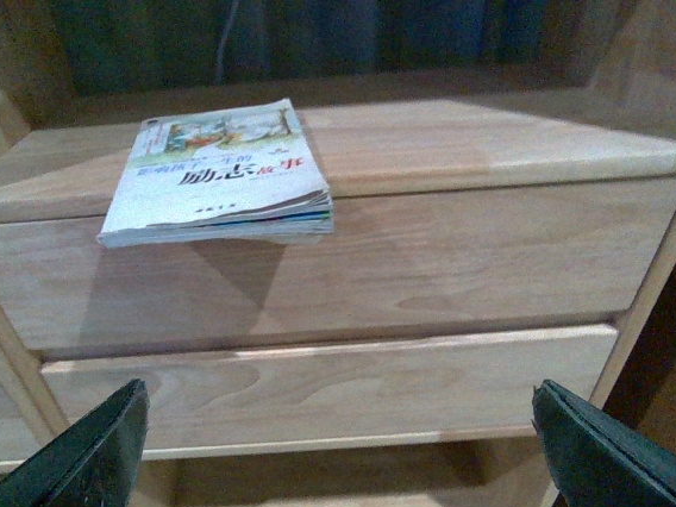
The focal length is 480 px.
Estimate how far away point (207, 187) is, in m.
0.31
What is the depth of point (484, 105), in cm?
45.2
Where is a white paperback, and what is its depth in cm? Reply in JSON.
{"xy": [220, 167], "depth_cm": 33.6}
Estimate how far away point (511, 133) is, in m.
0.39
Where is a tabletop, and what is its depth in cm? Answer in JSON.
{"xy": [452, 132], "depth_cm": 40.2}
